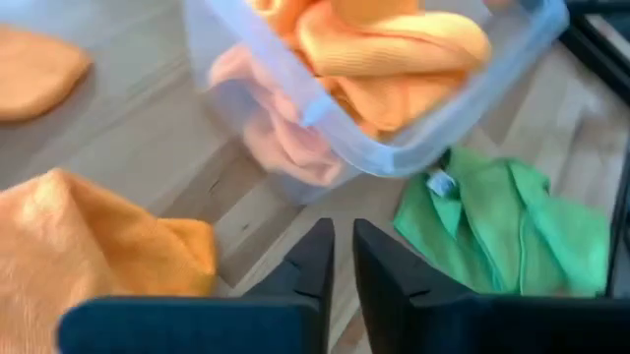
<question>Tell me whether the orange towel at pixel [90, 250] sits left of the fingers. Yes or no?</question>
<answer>Yes.</answer>
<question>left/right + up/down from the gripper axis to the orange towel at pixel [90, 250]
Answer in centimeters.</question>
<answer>It's 13.8cm to the left and 4.2cm down.</answer>
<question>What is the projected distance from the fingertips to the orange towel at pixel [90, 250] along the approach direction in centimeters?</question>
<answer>5.6cm ahead.</answer>
